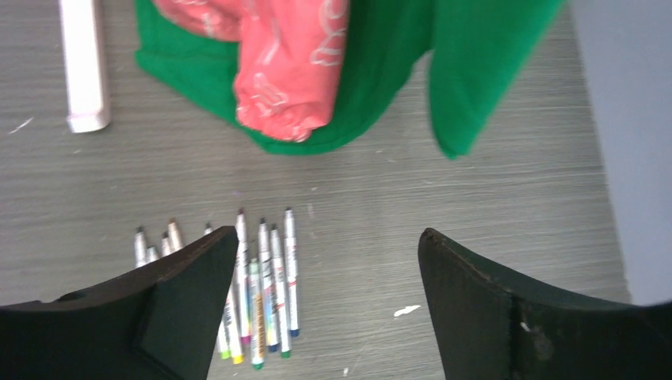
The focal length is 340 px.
How big is the sideways gap from the hand to the white pen at (x=290, y=233), and which way?
1) 4.0 centimetres to the right 2) 4.0 centimetres to the left
2) 4.0 centimetres to the left
21 centimetres forward along the gripper axis — would that still leave it short of the white pen at (x=290, y=233)?
1) Yes 2) No
2) No
